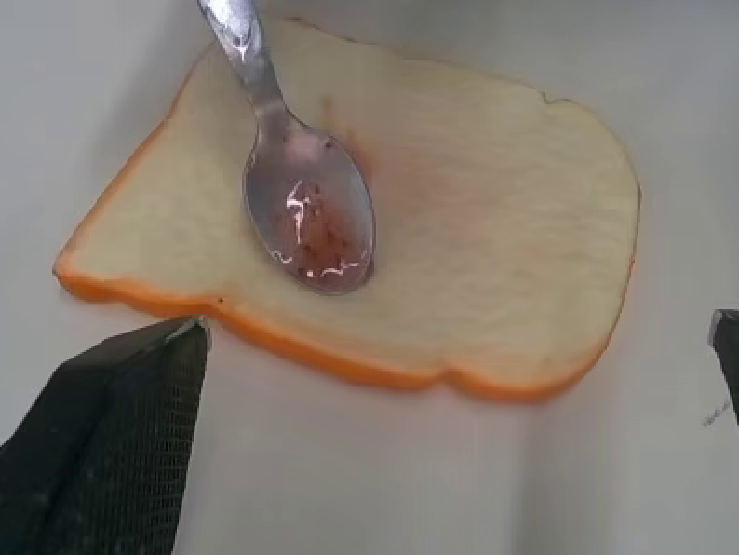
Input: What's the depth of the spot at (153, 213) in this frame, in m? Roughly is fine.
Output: ~0.20 meters
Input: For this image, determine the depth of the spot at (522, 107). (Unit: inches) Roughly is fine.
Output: ~8 inches
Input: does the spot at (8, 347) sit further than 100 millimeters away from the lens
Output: yes
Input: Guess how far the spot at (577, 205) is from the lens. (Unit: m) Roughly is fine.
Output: ~0.19 meters
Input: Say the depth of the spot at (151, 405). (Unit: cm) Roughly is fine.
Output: ~8 centimeters
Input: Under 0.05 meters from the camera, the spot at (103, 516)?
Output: no
